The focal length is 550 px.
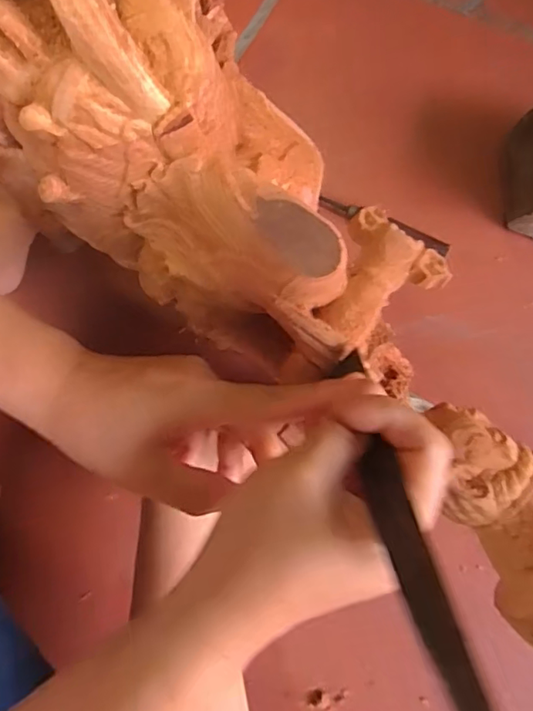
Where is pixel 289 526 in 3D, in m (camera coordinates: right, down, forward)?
(0.007, 0.058, 0.226)

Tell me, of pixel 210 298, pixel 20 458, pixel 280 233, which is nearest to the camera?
pixel 280 233

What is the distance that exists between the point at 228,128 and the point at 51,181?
0.382 ft

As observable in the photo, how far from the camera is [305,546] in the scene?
224mm

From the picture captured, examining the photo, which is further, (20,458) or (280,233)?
(20,458)

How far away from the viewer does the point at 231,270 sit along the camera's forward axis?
31.0 centimetres

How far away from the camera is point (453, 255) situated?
0.612 meters

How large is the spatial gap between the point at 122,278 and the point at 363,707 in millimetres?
452

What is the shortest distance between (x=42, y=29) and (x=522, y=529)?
0.407 m

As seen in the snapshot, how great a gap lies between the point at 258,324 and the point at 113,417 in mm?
124

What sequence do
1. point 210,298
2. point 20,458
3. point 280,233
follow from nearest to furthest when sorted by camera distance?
point 280,233 → point 210,298 → point 20,458

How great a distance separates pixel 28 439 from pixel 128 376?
0.351m

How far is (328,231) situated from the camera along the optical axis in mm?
280

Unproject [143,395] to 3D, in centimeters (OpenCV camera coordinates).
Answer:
(-6.1, 1.5, 27.5)

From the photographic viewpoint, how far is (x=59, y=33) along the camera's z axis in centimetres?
26.0

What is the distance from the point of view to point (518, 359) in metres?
0.601

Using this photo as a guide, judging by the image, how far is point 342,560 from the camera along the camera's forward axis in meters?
0.225

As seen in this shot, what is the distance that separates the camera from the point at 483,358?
0.599 metres

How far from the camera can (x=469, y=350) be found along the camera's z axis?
0.600 m

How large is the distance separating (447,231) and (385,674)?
42.0 cm

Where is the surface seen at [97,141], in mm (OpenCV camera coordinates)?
(-92, -117, 275)

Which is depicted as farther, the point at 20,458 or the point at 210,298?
the point at 20,458
